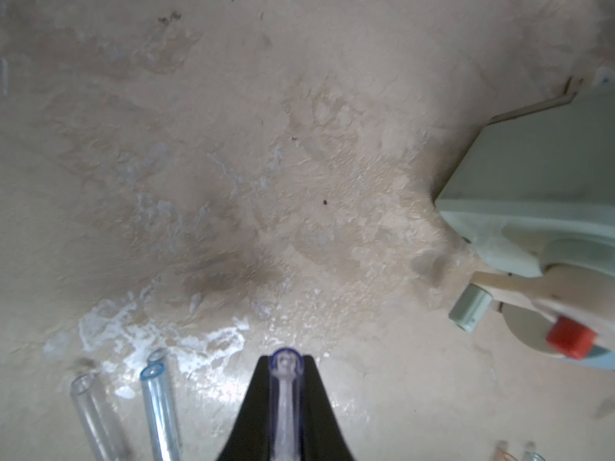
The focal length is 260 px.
<question>How much distance lies between the point at (164,154) and the point at (331,66), point to point, in mm?</question>
<answer>83 mm</answer>
<question>What is the distance between the camera and the point at (164,154), in mm?</question>
<answer>101 mm</answer>
<question>What's the camera's distance to the point at (149,213), in mm?</question>
<answer>102 mm</answer>
<question>If I'm looking through this camera, how far away is the point at (242,181), in mm?</question>
<answer>111 mm</answer>
<question>How much farther away does the point at (331,66) sit than the point at (77,148), in mm?</question>
<answer>27 mm</answer>
<question>Could you work out the distance between the point at (242,181) and the point at (102,162), in mm?</question>
<answer>54 mm</answer>
<question>Quick one: depth of the point at (229,372), in mm?</question>
<answer>118 mm</answer>
